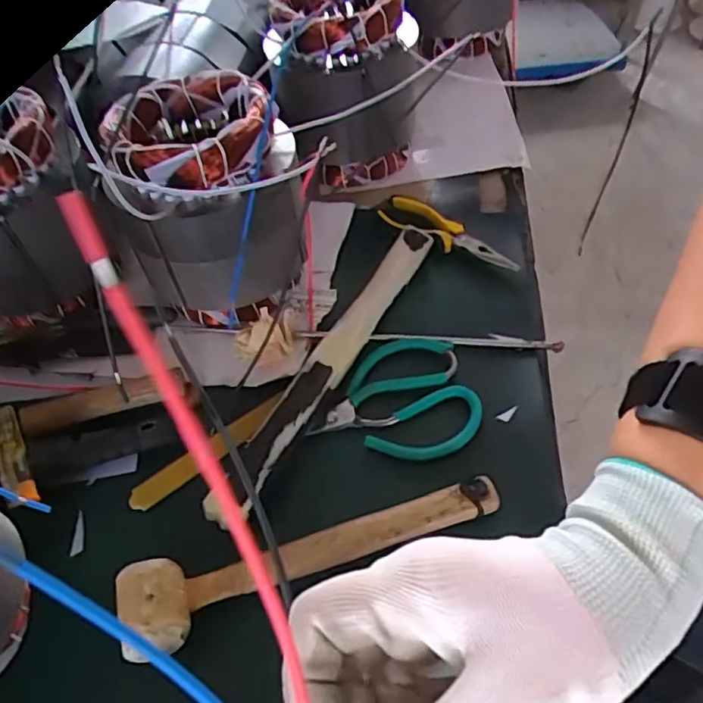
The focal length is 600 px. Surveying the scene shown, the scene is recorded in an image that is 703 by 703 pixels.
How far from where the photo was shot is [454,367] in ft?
1.68

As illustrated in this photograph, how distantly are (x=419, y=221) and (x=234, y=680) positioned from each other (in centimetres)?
43.2

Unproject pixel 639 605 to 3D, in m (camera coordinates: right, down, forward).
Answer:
(0.094, 0.083, 0.196)

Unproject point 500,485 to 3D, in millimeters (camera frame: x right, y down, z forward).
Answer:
(111, 101, 448)

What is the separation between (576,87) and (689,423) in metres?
2.31

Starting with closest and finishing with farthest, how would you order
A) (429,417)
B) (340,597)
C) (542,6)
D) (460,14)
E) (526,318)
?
1. (340,597)
2. (429,417)
3. (526,318)
4. (460,14)
5. (542,6)

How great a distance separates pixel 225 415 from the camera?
0.49 metres

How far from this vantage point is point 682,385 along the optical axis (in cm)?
22.9

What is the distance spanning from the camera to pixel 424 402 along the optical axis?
49.7 centimetres

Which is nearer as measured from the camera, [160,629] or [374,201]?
[160,629]

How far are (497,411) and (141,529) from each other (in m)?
0.29

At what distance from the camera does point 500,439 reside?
1.556ft

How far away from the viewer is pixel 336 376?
49.1 centimetres

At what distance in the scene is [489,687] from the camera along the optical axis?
18.0 centimetres

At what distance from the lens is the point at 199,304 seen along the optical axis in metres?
0.52

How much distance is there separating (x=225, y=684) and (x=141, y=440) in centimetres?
19.2

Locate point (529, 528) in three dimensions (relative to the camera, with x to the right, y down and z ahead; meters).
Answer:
(0.127, 0.126, 0.428)

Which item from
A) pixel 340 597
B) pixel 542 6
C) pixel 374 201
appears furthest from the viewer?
pixel 542 6

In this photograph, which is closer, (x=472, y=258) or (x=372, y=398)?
(x=372, y=398)

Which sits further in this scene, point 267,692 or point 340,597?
point 267,692

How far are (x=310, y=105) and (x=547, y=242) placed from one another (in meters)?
1.30

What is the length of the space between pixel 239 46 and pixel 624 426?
657 mm

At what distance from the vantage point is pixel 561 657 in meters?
0.18
